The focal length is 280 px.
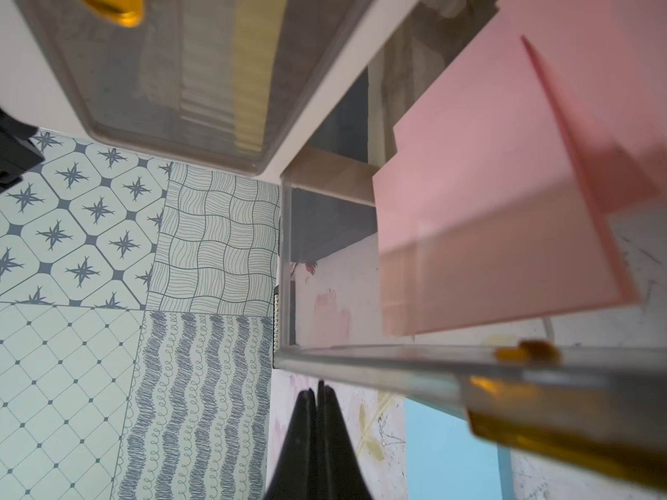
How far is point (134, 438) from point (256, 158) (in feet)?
1.981

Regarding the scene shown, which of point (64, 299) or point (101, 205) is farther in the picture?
point (101, 205)

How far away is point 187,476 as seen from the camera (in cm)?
51.2

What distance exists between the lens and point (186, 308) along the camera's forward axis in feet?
1.839

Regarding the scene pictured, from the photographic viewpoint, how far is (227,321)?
0.598m

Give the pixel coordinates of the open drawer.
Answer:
(370, 351)

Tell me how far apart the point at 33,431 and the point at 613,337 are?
0.719 metres

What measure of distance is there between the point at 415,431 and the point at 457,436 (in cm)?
3.9

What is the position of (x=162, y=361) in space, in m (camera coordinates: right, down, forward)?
(-0.335, 0.203, 0.523)

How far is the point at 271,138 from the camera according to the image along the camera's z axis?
108 mm

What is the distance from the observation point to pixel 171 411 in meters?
0.516

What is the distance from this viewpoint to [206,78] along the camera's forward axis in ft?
0.267

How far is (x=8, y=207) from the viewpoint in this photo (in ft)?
1.468

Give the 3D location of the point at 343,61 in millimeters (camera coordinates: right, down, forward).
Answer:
(2, -46, 73)

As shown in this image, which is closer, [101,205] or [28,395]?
[28,395]

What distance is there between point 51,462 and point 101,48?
651 mm

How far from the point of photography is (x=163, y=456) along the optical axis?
49.9 cm

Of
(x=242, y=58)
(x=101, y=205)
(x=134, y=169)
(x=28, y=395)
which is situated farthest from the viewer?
(x=134, y=169)
